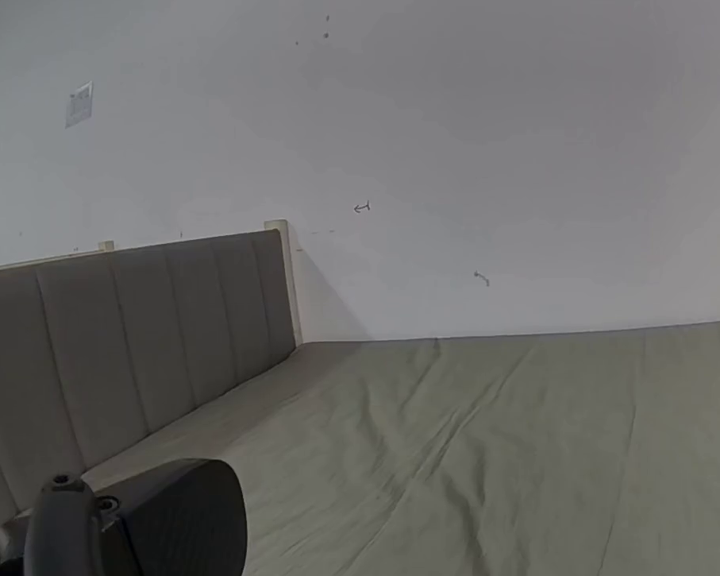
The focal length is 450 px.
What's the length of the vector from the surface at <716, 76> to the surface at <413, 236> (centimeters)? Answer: 98.6
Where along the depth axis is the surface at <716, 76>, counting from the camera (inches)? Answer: 33.6
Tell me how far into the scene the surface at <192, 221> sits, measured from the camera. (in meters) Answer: 1.566
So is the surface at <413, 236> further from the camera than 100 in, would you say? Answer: No.
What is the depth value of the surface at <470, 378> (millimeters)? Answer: 932
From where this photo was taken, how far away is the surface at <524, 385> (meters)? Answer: 0.841
